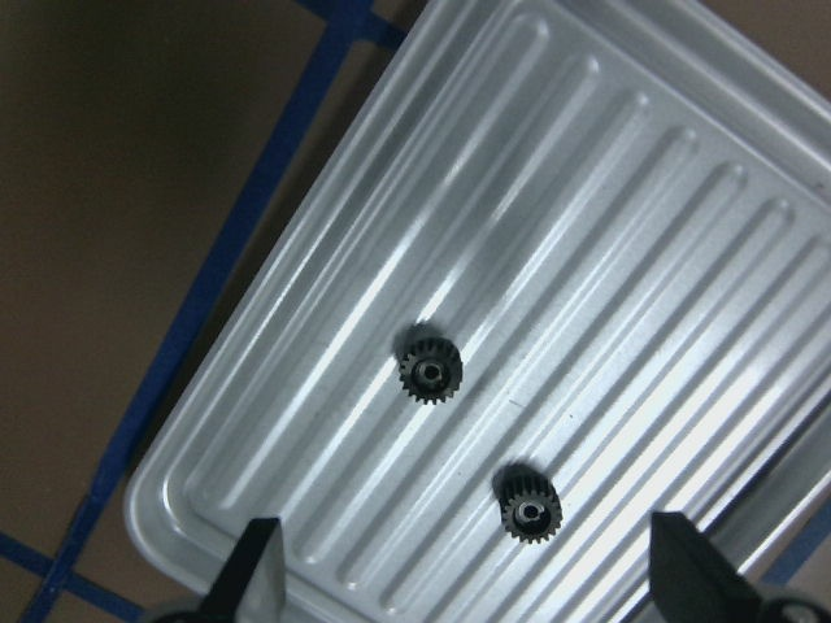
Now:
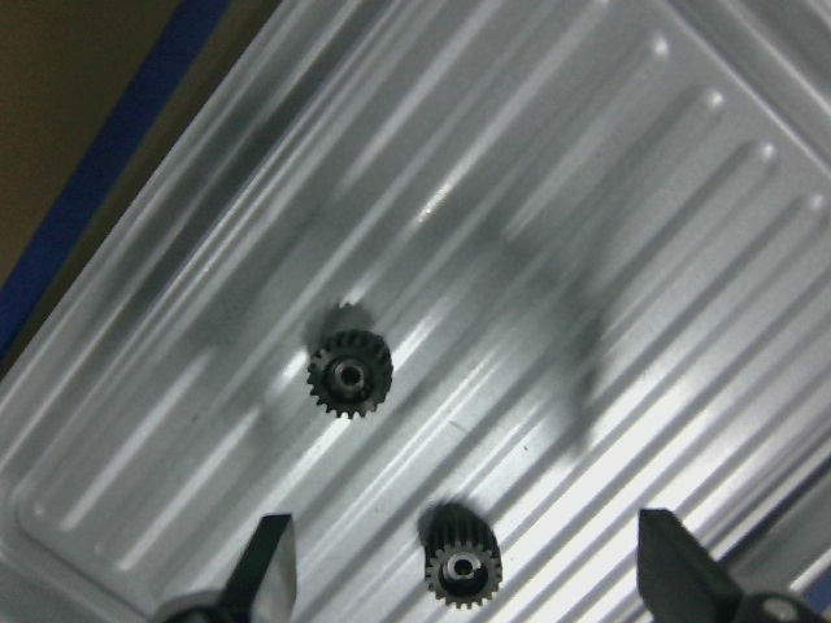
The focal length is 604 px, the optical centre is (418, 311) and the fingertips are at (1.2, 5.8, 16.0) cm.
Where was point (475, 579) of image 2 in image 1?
[541, 520]
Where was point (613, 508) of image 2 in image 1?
[646, 457]
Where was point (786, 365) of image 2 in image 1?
[774, 331]
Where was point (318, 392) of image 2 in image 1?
[408, 386]
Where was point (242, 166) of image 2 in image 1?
[338, 226]
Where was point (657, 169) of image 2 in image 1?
[652, 193]
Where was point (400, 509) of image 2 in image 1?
[477, 471]
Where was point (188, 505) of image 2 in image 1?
[316, 481]
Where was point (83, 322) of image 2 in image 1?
[232, 351]
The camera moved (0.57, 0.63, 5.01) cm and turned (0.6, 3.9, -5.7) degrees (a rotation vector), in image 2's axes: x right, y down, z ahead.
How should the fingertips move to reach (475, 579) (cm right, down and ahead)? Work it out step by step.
Same point in image 1: (541, 520)
Lens distortion: small
With the camera's turn undone = (541, 520) rotated by (-0.6, -3.9, 5.7) degrees = (478, 534)
Disparity in y = 534 - 579 = -45 px
Pixels from centre = 534 - 311 = 223 px
Depth = (focal length * move down - pixels from centre * move ahead) / disparity = (604 * 0.63 - 223 * 5.01) / (-45) = (380.52 - 1117.23) / (-45) = -736.71 / (-45) = 16.4 cm
Right of the camera = (x - centre x) * depth / focal length = (475 - 418) * 16.4 / 604 = 1.5 cm
Down from the camera = (y - centre y) * depth / focal length = (579 - 311) * 16.4 / 604 = 7.3 cm
From the fingertips = (right, down, depth) - fingertips = (1.5, 7.3, 16.4) - (1.2, 5.8, 16.0) = (0.3, 1.5, 0.4) cm
Is that point where the fingertips would close? maybe
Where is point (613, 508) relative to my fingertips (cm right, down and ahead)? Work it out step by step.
Same point in image 1: (646, 457)
Lens distortion: small
With the camera's turn undone = (646, 457) rotated by (-0.6, -3.9, 5.7) degrees = (585, 480)
Disparity in x = 585 - 613 = -28 px
Pixels from centre = 585 - 418 = 167 px
Depth = (focal length * move right - pixels from centre * move ahead) / disparity = (604 * 0.57 - 167 * 5.01) / (-28) = (344.28 - 836.67) / (-28) = -492.39 / (-28) = 17.6 cm
Right of the camera = (x - centre x) * depth / focal length = (613 - 418) * 17.6 / 604 = 5.7 cm
Down from the camera = (y - centre y) * depth / focal length = (508 - 311) * 17.6 / 604 = 5.7 cm
From the fingertips = (right, down, depth) - fingertips = (5.7, 5.7, 17.6) - (1.2, 5.8, 16.0) = (4.5, -0.1, 1.6) cm
Is that point where the fingertips would close? no
